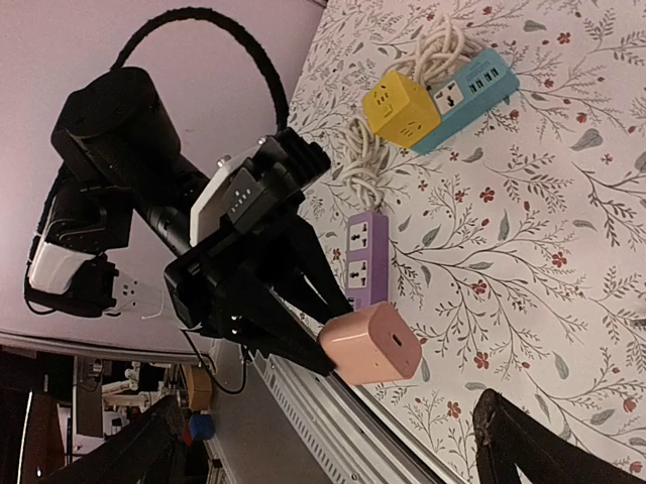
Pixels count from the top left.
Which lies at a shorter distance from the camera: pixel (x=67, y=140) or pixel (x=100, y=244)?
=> Pixel (x=67, y=140).
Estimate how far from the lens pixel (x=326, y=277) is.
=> Approx. 20.5cm.
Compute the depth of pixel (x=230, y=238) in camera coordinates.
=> Approx. 19.1cm.
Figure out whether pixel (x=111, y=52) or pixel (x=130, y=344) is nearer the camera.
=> Pixel (x=111, y=52).
